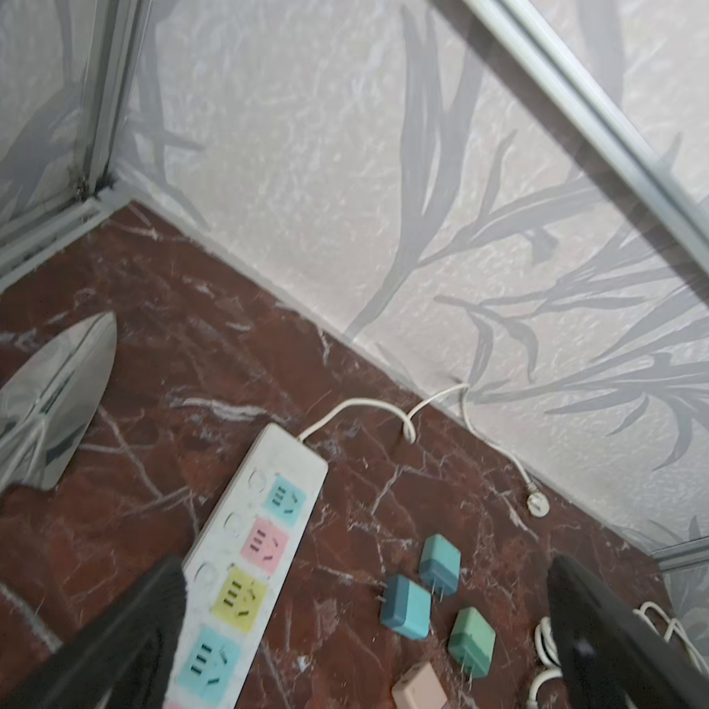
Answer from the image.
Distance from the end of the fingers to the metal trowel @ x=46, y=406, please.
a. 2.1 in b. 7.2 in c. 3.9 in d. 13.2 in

d

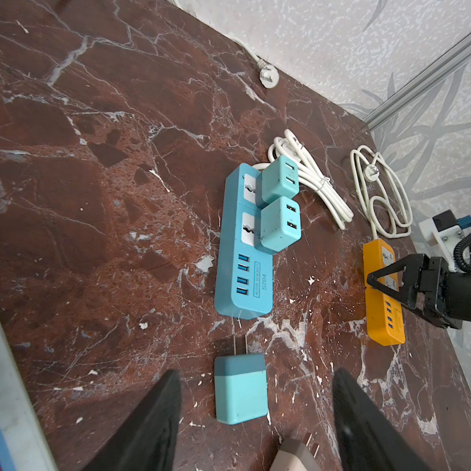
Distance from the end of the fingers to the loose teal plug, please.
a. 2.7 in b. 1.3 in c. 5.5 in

c

